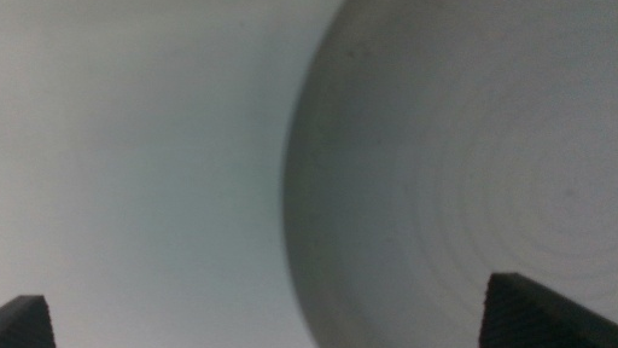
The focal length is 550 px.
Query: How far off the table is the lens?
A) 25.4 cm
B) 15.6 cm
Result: B)
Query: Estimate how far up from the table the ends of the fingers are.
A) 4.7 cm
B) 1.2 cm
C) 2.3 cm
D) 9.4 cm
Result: A)
